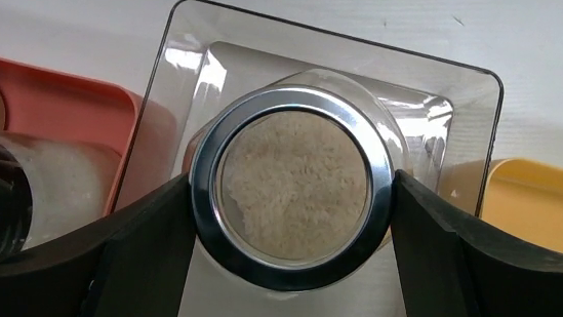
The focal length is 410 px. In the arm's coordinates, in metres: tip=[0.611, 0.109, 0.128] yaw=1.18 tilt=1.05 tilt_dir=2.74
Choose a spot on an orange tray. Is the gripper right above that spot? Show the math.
Orange tray: pixel (50, 104)
Where the gripper would land: (294, 179)
Offset right in the image ≈ -0.151 m
Offset up in the image ≈ 0.050 m
Image right, in the arm's axes = (cos(yaw), sin(yaw)) = (cos(1.18), sin(1.18)) = (0.381, 0.925)
Image up, in the arm's axes = (-sin(yaw), cos(yaw)) = (-0.925, 0.381)
Move = offset right · image right + offset up · image up = -0.151 · (0.381, 0.925) + 0.050 · (-0.925, 0.381) = (-0.104, -0.121) m
Target = tip + move = (0.611, 0.109) + (-0.104, -0.121) = (0.507, -0.012) m
Distance to move = √((-0.104)² + (-0.121)²) = 0.160 m
Lined up (within 0.02 m)? 0.160 ≥ 0.02, so no
